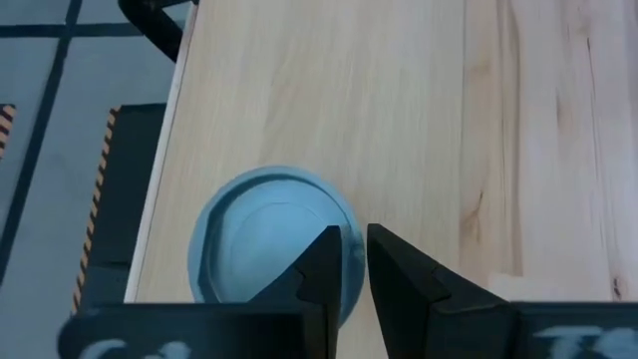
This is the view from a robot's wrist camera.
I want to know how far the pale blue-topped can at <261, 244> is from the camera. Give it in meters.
About 0.106 m from the camera.

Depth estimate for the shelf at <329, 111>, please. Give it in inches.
Somewhere near 7.9 in.

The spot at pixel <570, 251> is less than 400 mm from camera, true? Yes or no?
Yes

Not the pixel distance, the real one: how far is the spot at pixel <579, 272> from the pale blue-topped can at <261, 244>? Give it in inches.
About 8.1 in.

